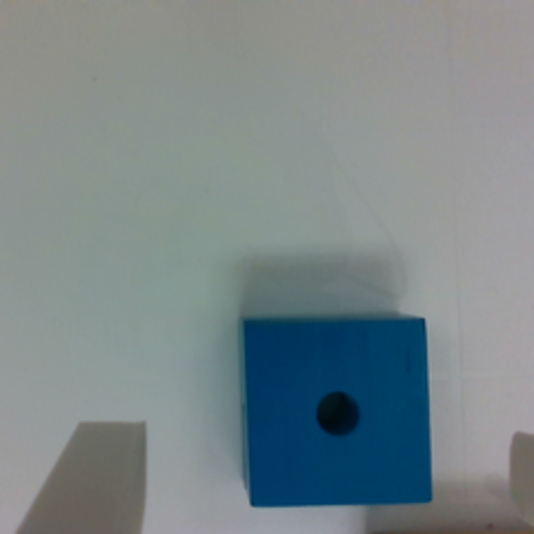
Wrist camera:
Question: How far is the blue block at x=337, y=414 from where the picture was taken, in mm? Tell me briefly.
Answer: Seen from the camera, the blue block at x=337, y=414 lies at a depth of 272 millimeters.

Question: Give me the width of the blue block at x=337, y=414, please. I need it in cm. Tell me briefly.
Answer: Edge to edge, the blue block at x=337, y=414 spans 6.9 centimeters.

